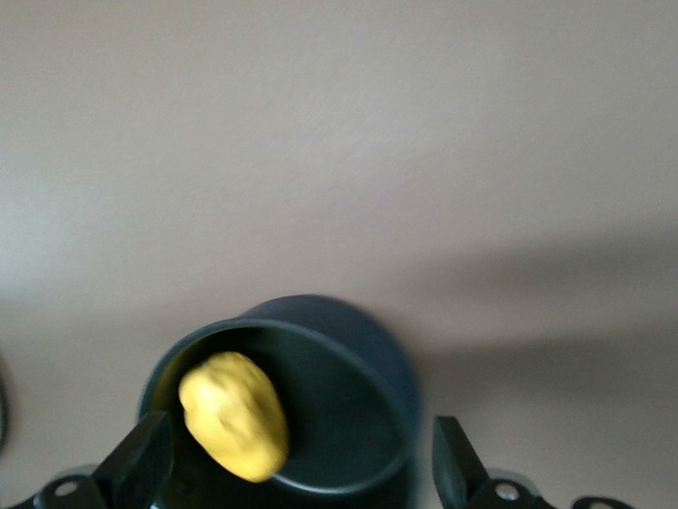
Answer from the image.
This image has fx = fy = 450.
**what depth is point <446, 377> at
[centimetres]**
29.7 centimetres

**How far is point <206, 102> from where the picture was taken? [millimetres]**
315 millimetres

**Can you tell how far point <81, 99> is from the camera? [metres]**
0.341 metres

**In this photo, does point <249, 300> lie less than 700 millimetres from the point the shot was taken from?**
yes

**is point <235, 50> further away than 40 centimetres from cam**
no

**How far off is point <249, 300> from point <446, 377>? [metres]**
0.149 metres

